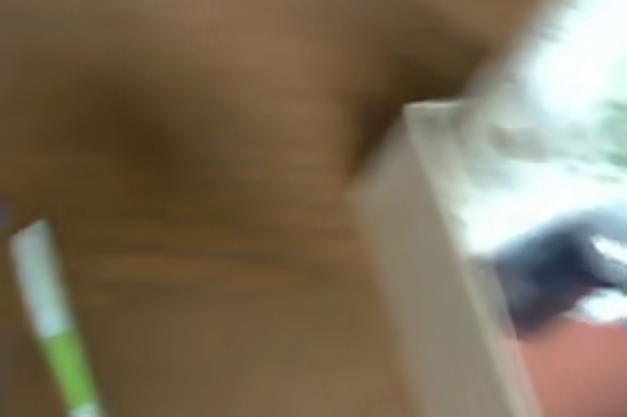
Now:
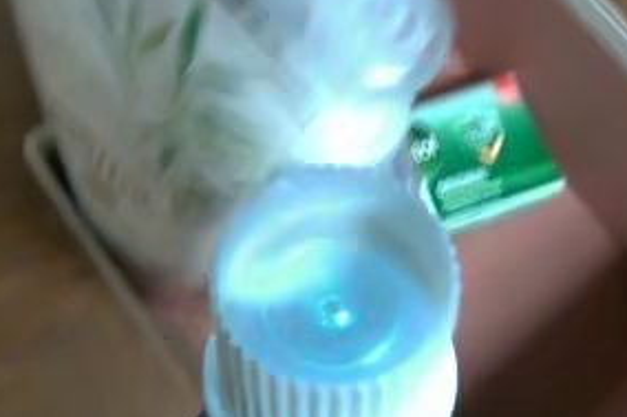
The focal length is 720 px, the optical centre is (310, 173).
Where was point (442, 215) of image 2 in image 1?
out of view
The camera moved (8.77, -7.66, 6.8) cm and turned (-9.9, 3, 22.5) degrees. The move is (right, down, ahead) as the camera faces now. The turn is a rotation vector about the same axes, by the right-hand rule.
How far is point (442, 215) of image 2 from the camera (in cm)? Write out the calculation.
In image 1: out of view, so can't triangulate
Depth ~ 28.7 cm
